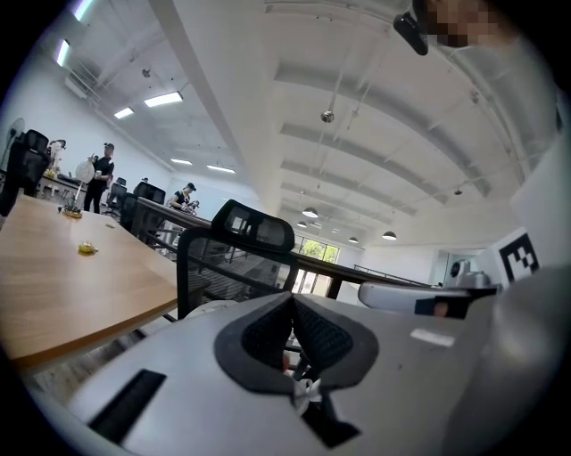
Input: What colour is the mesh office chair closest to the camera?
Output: The closest mesh office chair is black.
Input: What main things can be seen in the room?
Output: Tables, office chairs, people, ceiling lights, a gripper
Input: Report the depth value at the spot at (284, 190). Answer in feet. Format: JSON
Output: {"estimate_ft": 18.4}
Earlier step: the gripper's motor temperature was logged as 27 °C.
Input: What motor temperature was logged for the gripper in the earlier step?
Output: 27 °C
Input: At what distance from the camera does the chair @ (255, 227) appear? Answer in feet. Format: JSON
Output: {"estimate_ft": 1.9}
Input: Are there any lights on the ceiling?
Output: Yes, several
